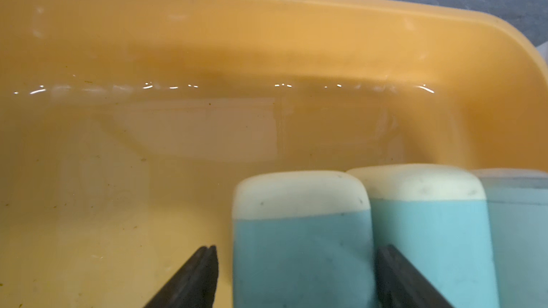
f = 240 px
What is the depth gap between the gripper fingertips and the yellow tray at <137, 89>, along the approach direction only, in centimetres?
8.5 cm more.
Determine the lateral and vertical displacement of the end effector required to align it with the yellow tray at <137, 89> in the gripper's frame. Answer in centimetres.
Go 10.2 cm left and 3.4 cm up.
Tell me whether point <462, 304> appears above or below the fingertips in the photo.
Point <462, 304> appears below the fingertips in the photo.
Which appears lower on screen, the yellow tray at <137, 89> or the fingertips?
The fingertips are lower in the picture.
